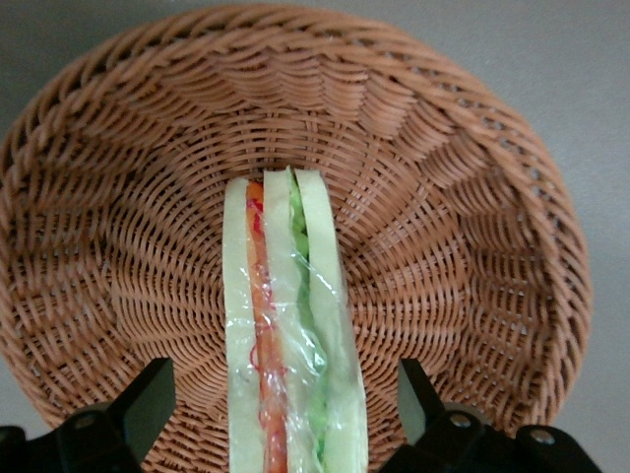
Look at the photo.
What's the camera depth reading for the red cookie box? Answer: I can't find the red cookie box in this picture.
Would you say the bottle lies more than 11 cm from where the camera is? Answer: I don't see the bottle anywhere in the frame.
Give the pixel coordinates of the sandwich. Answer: 285,335
